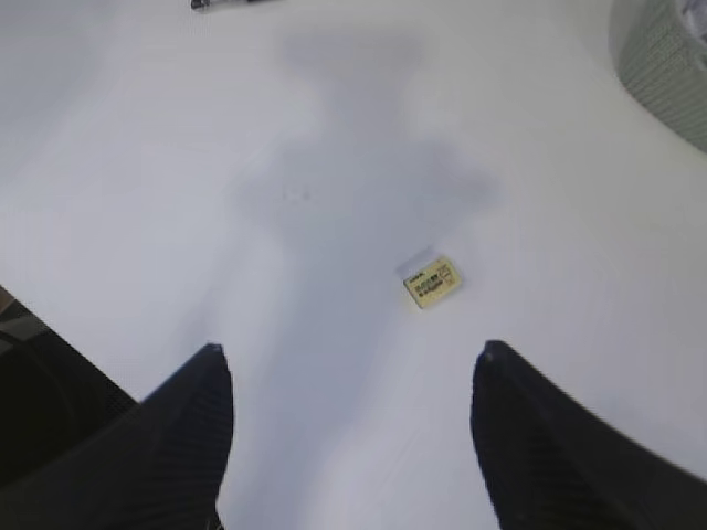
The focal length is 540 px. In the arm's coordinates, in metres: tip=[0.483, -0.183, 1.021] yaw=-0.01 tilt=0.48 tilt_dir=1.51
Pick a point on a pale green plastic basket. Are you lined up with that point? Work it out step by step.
Pale green plastic basket: at (664, 57)
Spot straight below the gripper: (333, 299)
Gap right in the picture ~ 0.201 m
Gap up in the picture ~ 0.148 m
Picture right, in the arm's axes = (cos(yaw), sin(yaw)) = (cos(-0.01), sin(-0.01)) = (1.000, -0.010)
Picture up, in the arm's axes = (-sin(yaw), cos(yaw)) = (0.010, 1.000)
Move = gap right * picture right + gap up * picture up = 0.201 * (1.000, -0.010) + 0.148 * (0.010, 1.000) = (0.202, 0.146) m
New position = tip + move = (0.483, -0.183) + (0.202, 0.146) = (0.685, -0.037) m
Length of the move = sqrt(0.202**2 + 0.146**2) = 0.249 m
Lined up (within 0.02 m)? 0.249 >= 0.02, so no
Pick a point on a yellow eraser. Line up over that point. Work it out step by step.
Yellow eraser: at (438, 278)
Spot straight below the gripper: (333, 299)
Gap right in the picture ~ 0.068 m
Gap up in the picture ~ 0.014 m
Picture right, in the arm's axes = (cos(yaw), sin(yaw)) = (cos(-0.01), sin(-0.01)) = (1.000, -0.010)
Picture up, in the arm's axes = (-sin(yaw), cos(yaw)) = (0.010, 1.000)
Move = gap right * picture right + gap up * picture up = 0.068 * (1.000, -0.010) + 0.014 * (0.010, 1.000) = (0.068, 0.013) m
New position = tip + move = (0.483, -0.183) + (0.068, 0.013) = (0.551, -0.170) m
Length of the move = sqrt(0.068**2 + 0.013**2) = 0.069 m
Lined up before the move (within 0.02 m)? 0.069 >= 0.02, so no
